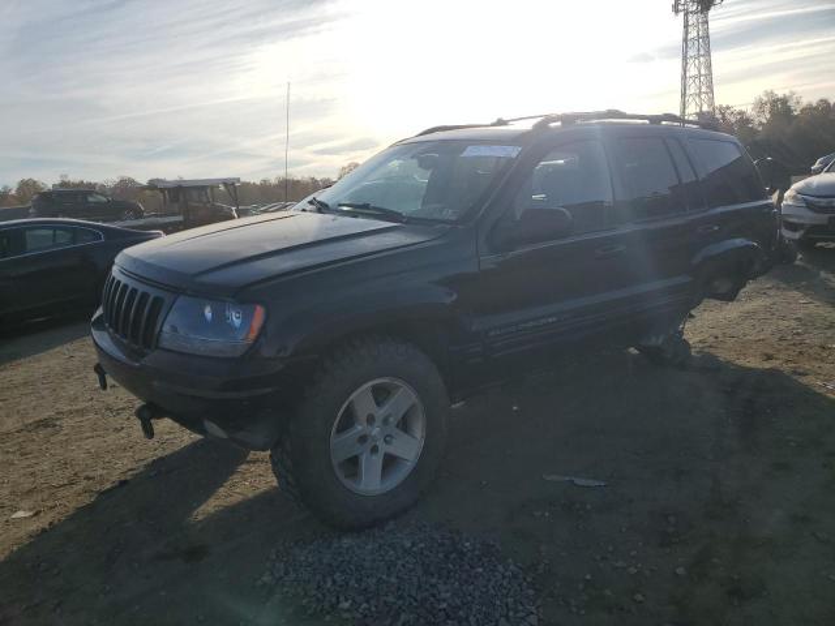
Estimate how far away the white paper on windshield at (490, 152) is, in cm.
401.2
